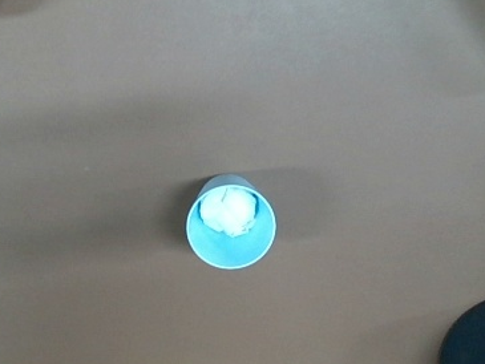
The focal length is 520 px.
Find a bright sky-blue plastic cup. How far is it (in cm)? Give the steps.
Pixel: (223, 251)
Edges: (199, 194), (261, 256)
Apparent span = sqrt((261 - 199)**2 + (256 - 194)**2) = 88 px
True span ~ 8.3 cm
Depth = focal length * true span / apparent span = 520 * 8.3 / 88 = 49.0 cm
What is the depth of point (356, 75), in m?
0.484
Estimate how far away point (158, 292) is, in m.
0.554
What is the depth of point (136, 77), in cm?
48.3
